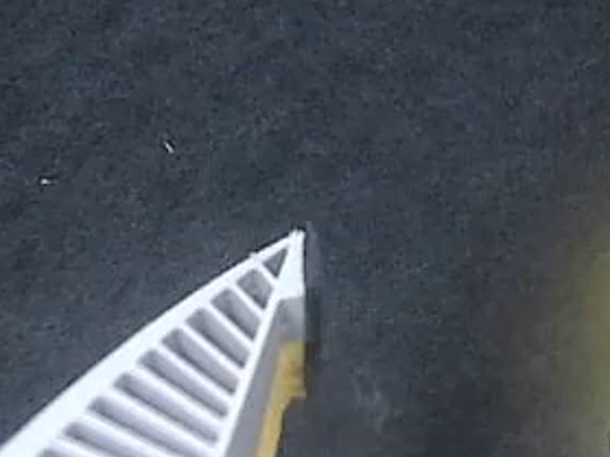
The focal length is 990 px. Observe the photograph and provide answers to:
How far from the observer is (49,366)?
18.3cm

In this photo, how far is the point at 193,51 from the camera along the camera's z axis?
20.2 cm

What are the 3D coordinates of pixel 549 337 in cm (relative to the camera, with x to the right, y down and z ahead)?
(4.6, 2.1, 18.8)

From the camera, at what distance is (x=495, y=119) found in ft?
0.660

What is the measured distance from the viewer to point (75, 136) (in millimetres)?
195

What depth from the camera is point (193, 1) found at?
20.5 cm

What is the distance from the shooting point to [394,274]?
0.190 metres

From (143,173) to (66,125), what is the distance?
0.018 metres

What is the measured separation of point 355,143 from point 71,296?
60 mm

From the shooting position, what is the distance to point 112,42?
202 mm

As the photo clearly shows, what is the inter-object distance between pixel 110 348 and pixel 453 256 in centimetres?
6.5

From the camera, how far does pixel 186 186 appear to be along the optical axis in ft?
0.635

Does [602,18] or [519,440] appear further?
[602,18]

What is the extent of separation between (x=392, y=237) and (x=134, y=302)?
1.92 inches

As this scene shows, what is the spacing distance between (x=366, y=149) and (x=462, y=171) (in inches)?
0.78

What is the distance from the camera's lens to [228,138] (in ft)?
0.646

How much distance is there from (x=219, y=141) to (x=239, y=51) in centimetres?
2.0

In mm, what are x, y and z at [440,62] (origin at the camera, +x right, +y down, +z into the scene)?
(28, -35, 204)

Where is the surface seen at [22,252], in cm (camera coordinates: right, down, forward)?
(-5.0, 0.4, 18.9)
